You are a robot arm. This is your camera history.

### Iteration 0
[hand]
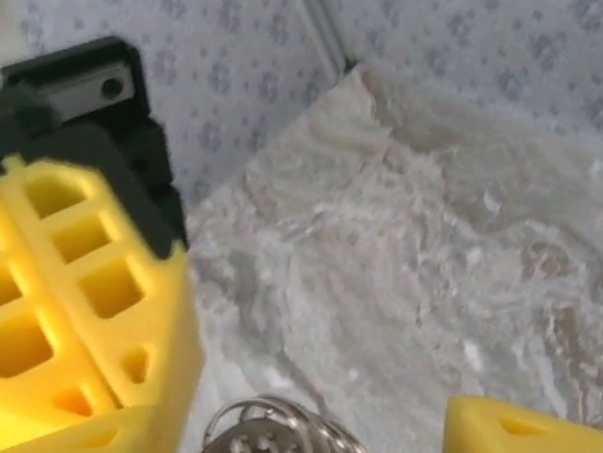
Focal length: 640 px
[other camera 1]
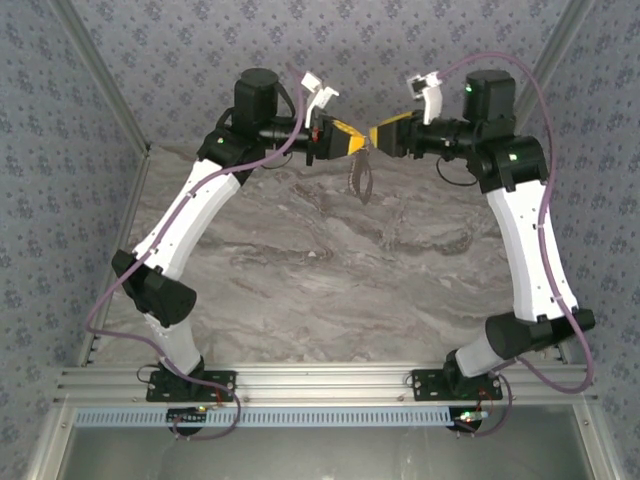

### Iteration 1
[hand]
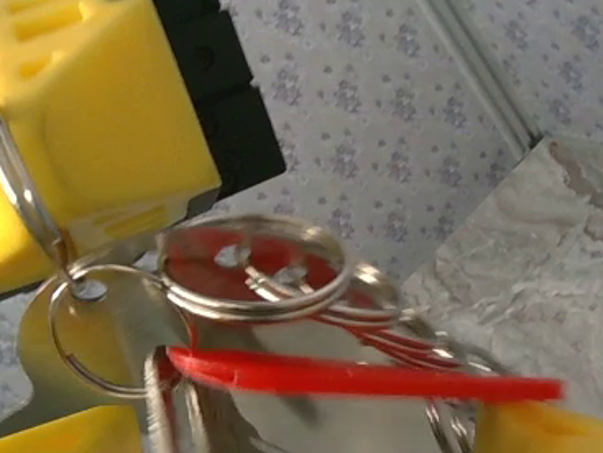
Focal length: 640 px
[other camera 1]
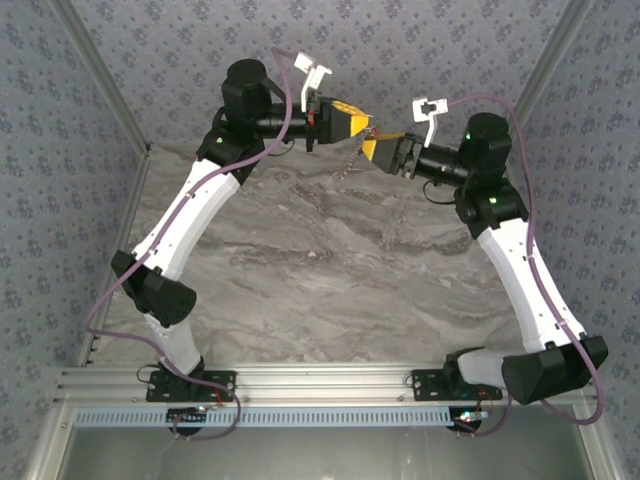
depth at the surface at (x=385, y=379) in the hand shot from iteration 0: 607 mm.
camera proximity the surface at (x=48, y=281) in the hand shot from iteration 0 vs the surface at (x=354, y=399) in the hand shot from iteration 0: The surface at (x=48, y=281) in the hand shot from iteration 0.
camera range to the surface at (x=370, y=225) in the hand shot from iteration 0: 736 mm.
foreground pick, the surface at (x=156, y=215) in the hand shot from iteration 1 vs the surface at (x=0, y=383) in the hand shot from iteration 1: The surface at (x=156, y=215) in the hand shot from iteration 1.
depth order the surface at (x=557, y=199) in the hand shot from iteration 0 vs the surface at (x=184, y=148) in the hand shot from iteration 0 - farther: The surface at (x=184, y=148) in the hand shot from iteration 0.
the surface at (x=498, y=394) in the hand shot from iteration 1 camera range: 87 mm.
